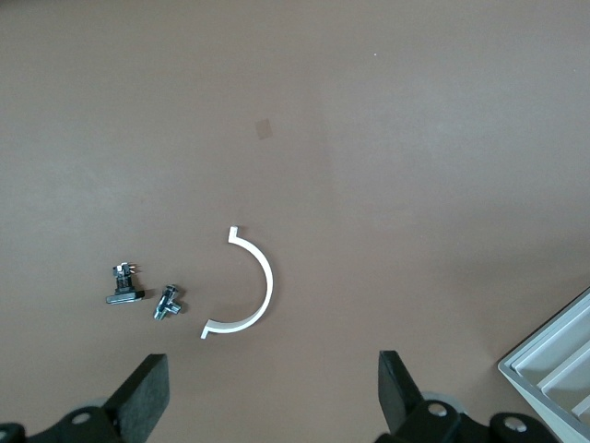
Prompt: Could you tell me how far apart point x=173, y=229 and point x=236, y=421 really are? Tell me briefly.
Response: Going straight from point x=173, y=229 to point x=236, y=421 covers 353 millimeters.

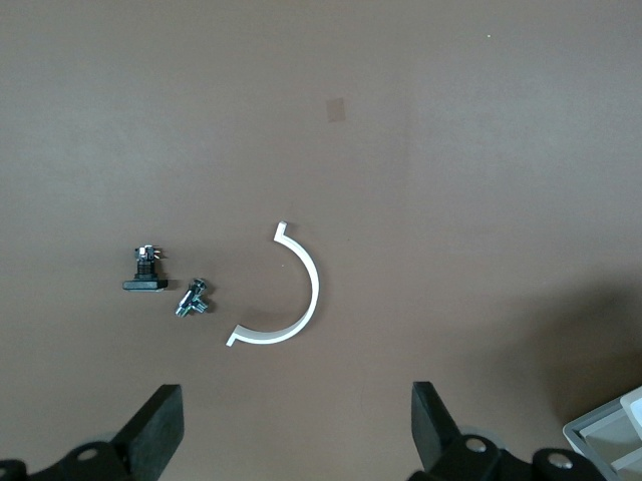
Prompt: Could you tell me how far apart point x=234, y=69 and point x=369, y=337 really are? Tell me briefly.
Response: Going straight from point x=234, y=69 to point x=369, y=337 covers 413 millimeters.

